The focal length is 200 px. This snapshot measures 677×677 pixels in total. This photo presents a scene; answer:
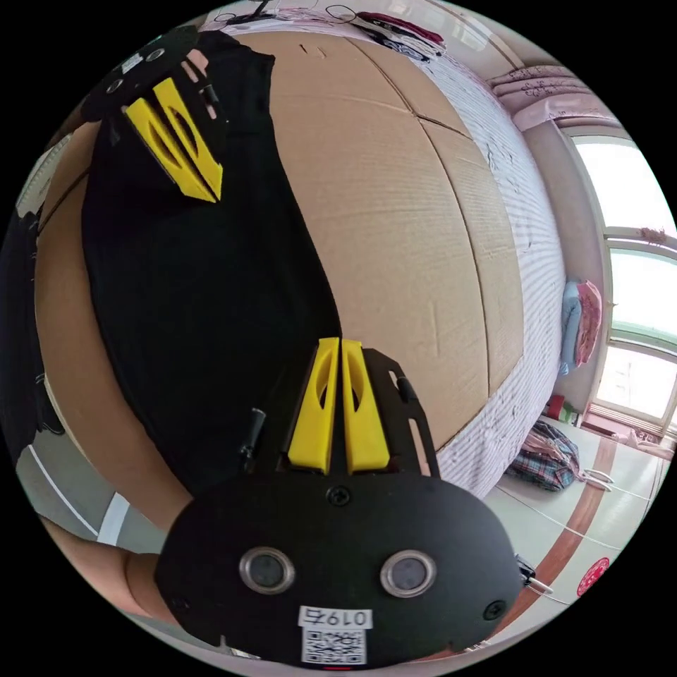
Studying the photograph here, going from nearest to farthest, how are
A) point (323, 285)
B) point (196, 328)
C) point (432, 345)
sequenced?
point (196, 328)
point (323, 285)
point (432, 345)

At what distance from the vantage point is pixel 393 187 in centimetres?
25.9

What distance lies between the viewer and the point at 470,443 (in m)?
0.498

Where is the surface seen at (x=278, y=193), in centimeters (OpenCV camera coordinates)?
(-7.2, -17.5, 18.8)

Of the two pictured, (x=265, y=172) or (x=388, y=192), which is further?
(x=388, y=192)

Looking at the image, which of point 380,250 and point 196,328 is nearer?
point 196,328

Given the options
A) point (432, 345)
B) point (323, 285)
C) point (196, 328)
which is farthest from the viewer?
point (432, 345)

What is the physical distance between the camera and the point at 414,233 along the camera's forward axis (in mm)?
285

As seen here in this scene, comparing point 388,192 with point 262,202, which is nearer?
point 262,202

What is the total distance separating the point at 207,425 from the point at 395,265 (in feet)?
1.094

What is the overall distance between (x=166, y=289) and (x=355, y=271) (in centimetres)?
23.0

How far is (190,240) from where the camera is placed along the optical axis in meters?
0.160

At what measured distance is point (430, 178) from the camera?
286 millimetres

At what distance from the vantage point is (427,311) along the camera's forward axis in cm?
31.4

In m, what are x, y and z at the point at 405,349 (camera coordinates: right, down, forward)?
(0.105, 0.012, 0.305)

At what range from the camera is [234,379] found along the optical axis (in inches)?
7.81

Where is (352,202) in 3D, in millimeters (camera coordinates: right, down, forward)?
(17, -196, 237)

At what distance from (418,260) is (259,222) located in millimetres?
244

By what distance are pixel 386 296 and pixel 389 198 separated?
6.36 inches

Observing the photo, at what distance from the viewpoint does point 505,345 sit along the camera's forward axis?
1.525ft

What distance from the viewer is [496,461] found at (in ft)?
2.112

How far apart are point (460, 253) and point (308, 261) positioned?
32.0cm

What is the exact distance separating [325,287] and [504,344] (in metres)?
0.555
